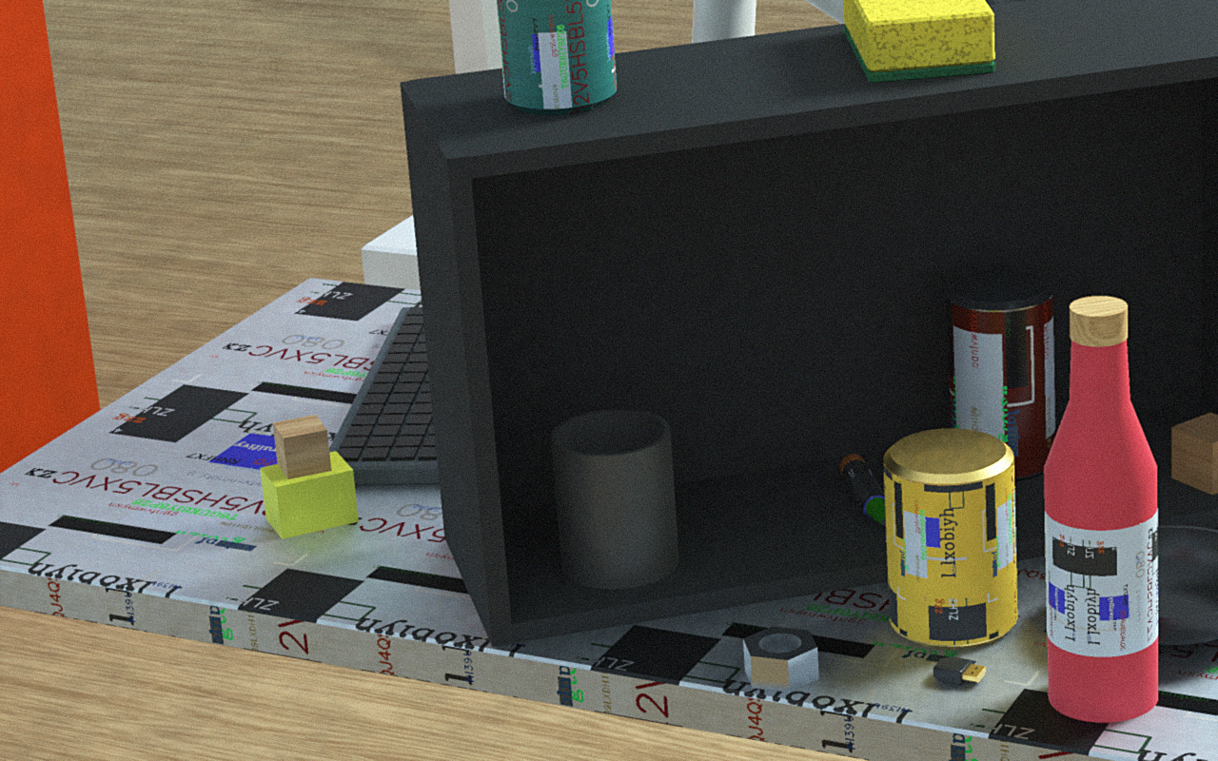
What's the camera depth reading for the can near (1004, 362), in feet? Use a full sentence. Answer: The can near (1004, 362) sits 6.3 feet from the camera.
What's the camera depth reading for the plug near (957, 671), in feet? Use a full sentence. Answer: The plug near (957, 671) sits 5.7 feet from the camera.
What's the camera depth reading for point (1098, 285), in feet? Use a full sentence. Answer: Point (1098, 285) sits 6.6 feet from the camera.
